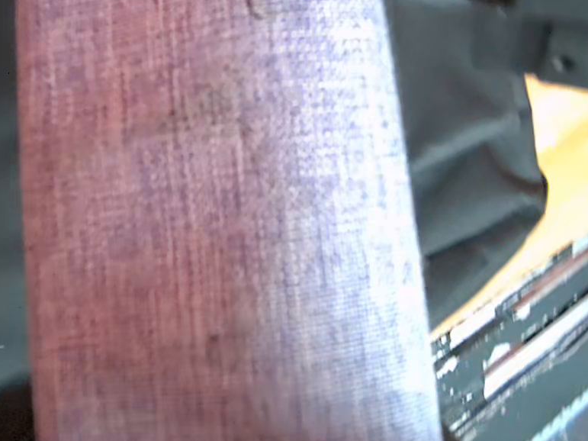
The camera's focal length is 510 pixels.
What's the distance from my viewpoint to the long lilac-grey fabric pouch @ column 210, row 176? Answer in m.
0.071 meters
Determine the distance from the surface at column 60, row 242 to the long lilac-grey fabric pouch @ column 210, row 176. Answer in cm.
2.5 centimeters
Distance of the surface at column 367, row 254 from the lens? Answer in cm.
7.7 centimeters
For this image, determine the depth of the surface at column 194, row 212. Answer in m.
0.071 meters
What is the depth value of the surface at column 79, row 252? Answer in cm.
7.3 centimeters
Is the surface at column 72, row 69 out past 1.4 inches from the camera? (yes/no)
yes
